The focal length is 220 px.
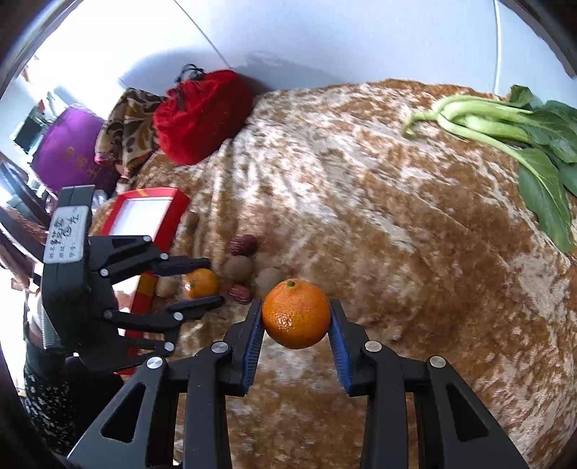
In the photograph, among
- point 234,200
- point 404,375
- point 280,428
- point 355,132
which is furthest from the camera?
point 234,200

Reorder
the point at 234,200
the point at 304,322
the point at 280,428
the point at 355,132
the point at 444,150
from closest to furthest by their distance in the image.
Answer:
the point at 304,322 < the point at 280,428 < the point at 444,150 < the point at 355,132 < the point at 234,200

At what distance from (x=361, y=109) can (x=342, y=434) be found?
30.1cm

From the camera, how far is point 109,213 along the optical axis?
369 millimetres

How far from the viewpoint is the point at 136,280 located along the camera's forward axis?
25.9cm

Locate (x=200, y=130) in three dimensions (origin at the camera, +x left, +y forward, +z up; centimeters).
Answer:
(12.7, 25.1, 15.9)

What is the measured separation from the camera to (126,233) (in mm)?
324

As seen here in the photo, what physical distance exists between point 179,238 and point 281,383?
0.206m

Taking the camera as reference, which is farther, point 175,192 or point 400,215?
point 175,192

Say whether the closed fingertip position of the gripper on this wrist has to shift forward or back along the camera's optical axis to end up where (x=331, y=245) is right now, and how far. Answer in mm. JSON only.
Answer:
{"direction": "forward", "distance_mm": 44}

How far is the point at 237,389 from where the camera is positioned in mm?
64

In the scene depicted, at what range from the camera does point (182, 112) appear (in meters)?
0.237

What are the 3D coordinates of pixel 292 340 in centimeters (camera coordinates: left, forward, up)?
(0.1, 9.4, -4.2)

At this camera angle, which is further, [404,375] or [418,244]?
[418,244]

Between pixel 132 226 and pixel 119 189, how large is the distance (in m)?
0.132

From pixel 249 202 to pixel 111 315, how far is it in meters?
0.168

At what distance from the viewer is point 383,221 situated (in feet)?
0.501

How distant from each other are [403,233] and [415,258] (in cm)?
2.1

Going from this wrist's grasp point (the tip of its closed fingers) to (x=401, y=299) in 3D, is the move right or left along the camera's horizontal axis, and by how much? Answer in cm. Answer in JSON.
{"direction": "right", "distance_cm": 7.0}

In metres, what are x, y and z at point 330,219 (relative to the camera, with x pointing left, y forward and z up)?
(-0.030, 0.178, 0.023)

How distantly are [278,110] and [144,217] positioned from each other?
277 mm

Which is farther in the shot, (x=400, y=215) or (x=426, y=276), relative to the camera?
(x=400, y=215)

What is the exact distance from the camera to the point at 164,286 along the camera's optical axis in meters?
0.225

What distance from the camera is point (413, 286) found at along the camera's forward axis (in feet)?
0.428

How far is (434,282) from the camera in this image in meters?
0.125

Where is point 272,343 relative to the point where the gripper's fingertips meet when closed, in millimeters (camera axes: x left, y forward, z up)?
(18, 34, -39)

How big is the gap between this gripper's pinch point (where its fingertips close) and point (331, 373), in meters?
0.055
